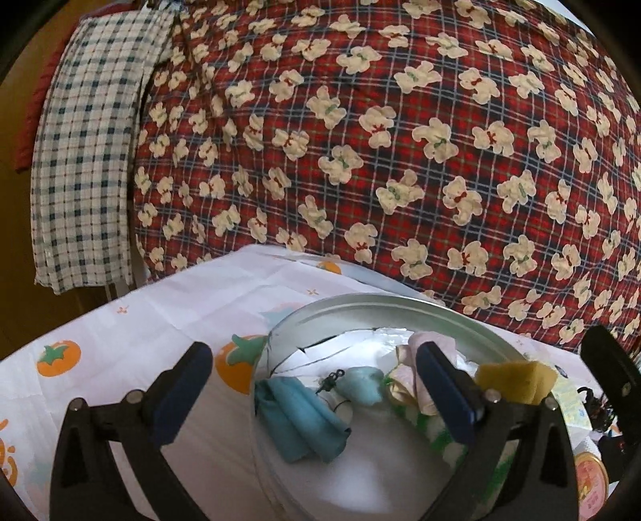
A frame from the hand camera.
How far from the camera would you say pixel (277, 164) is? [inches]
16.9 inches
Is it pixel (311, 313) or pixel (473, 257) that's closer to the camera?
Pixel (311, 313)
Need depth of pixel (194, 460) from the camera. [inches]
4.6 inches
Work out which of pixel (344, 401) and pixel (191, 237) is closer to the camera.
Pixel (344, 401)
Find the distance between pixel (247, 75) and the camera. [inches]
14.9 inches
How far apart are pixel (277, 164) and pixel (473, 257) in real space, point to point? [inches]
15.3 inches
